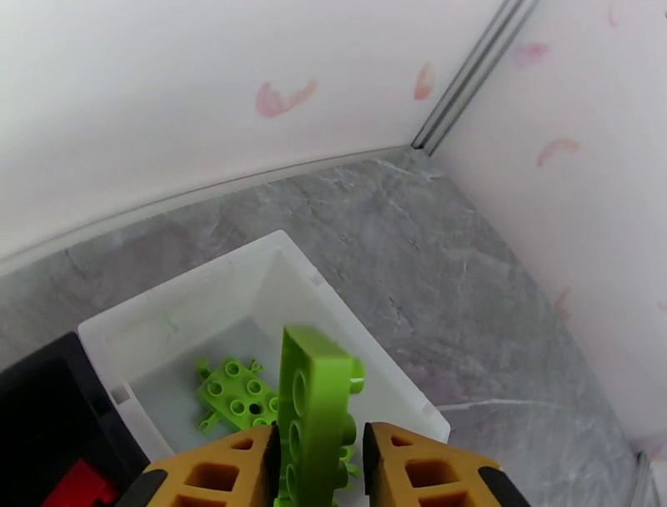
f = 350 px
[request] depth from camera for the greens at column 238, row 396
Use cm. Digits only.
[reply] 18.4
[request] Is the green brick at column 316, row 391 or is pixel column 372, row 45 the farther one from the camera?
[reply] pixel column 372, row 45
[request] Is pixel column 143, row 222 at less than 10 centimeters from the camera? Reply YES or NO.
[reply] NO
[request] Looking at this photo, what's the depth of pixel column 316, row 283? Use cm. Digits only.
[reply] 17.9
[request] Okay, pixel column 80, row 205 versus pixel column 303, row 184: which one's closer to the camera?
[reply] pixel column 80, row 205
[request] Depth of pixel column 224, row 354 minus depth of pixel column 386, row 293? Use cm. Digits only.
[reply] -9.0
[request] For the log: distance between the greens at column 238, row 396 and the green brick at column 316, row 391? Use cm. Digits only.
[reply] 13.5
